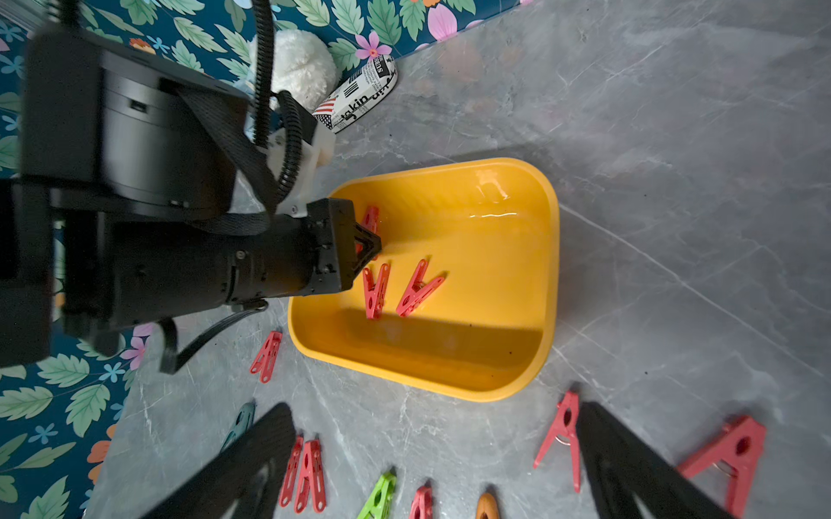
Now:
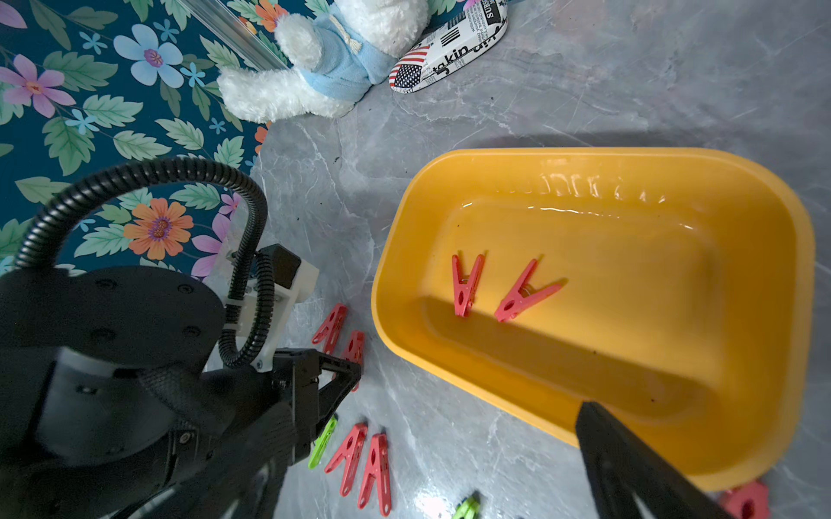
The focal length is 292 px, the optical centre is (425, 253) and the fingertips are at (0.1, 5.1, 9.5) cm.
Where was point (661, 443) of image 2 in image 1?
[517, 380]
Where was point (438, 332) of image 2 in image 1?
[356, 337]
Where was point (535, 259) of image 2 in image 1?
[424, 260]
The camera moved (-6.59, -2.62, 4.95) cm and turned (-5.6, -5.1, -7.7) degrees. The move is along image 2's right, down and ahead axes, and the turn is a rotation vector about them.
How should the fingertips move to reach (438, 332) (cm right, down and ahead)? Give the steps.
In image 1: (356, 337)
Lens distortion: small
Without the rotation = (356, 337) rotated by (5.6, 5.1, 7.7) degrees = (376, 298)
Shift in x = 376 − 438 = -62 px
Pixels from centre = 376 − 425 = -49 px
Depth = (focal length × move right − pixels from centre × move ahead) / shift = (292 × (-6.59) − (-49) × 4.95) / (-62) = (-1924.28 − (-242.55)) / (-62) = -1681.73 / (-62) = 27.1 cm
Right of the camera ≈ 1.2 cm
Down from the camera ≈ 6.9 cm
From the fingertips = (right, down, depth) − fingertips = (1.2, 6.9, 27.1) − (0.1, 5.1, 9.5) = (1.1, 1.8, 17.6) cm
Would the fingertips close on that exact spot? no
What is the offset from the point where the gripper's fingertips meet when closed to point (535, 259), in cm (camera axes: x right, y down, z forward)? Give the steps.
In image 1: (424, 260)
Lens distortion: small
Without the rotation = (424, 260) rotated by (5.6, 5.1, 7.7) degrees = (451, 233)
Shift in x = 451 − 535 = -84 px
Pixels from centre = 451 − 425 = 26 px
Depth = (focal length × move right − pixels from centre × move ahead) / shift = (292 × (-6.59) − 26 × 4.95) / (-84) = (-1924.28 − 128.7) / (-84) = -2052.98 / (-84) = 24.4 cm
Right of the camera = (x − centre x) × depth / focal length = (535 − 425) × 24.4 / 292 = 9.2 cm
Down from the camera = (y − centre y) × depth / focal length = (259 − 253) × 24.4 / 292 = 0.5 cm
From the fingertips = (right, down, depth) − fingertips = (9.2, 0.5, 24.4) − (0.1, 5.1, 9.5) = (9.1, -4.6, 14.9) cm
Would the fingertips close on that exact spot? no
